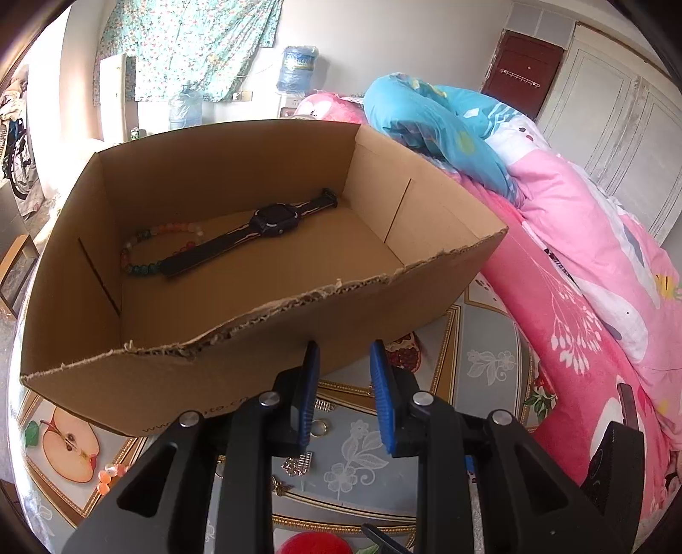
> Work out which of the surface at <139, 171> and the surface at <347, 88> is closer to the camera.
The surface at <139, 171>.
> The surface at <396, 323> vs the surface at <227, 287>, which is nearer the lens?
The surface at <396, 323>.
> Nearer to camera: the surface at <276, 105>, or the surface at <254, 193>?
The surface at <254, 193>.
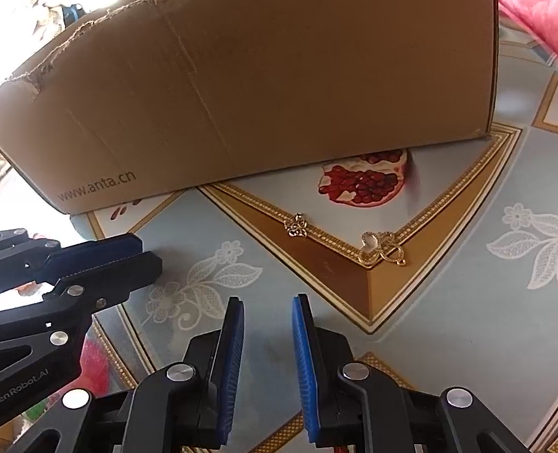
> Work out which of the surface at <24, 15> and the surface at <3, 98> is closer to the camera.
The surface at <3, 98>.
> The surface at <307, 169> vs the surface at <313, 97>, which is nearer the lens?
The surface at <313, 97>.
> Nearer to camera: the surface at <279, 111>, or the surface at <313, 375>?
The surface at <313, 375>.
